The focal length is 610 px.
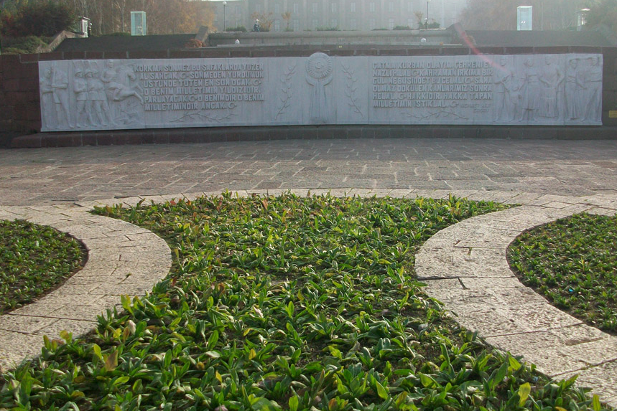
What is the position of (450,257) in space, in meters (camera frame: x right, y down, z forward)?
(0.82, 0.30, 3.54)

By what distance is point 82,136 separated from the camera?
1151 centimetres

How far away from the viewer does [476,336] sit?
2467 mm

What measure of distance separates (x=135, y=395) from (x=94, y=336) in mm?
558

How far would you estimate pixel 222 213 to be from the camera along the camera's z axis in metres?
4.88

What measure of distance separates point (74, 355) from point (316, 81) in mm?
9899

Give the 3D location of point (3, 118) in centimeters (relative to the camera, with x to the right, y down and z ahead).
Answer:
(-588, -167, 1188)

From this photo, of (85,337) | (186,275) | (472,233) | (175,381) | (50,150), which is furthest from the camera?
(50,150)

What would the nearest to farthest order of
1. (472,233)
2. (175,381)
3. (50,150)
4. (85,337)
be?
(175,381)
(85,337)
(472,233)
(50,150)

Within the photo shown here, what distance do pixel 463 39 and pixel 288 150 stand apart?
1730cm

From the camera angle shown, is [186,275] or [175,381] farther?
[186,275]

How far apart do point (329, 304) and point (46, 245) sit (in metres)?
2.12

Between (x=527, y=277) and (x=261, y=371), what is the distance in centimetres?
165

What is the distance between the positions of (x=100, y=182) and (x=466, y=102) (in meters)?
7.37

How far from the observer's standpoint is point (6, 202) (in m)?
5.82

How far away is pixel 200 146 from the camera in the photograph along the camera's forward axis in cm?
1073

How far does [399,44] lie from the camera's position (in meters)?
24.1

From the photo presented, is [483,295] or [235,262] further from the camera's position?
[235,262]

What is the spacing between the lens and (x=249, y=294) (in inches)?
117

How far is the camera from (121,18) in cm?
5205

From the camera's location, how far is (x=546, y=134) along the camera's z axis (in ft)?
37.3

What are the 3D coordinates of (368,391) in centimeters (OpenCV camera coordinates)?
(21, 64, 210)
